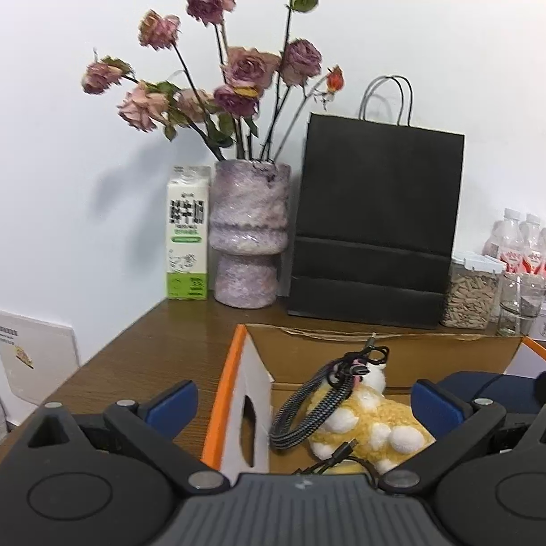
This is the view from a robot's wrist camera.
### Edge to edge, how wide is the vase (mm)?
Looks like 127 mm.

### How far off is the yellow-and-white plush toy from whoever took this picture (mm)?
224 mm or so.

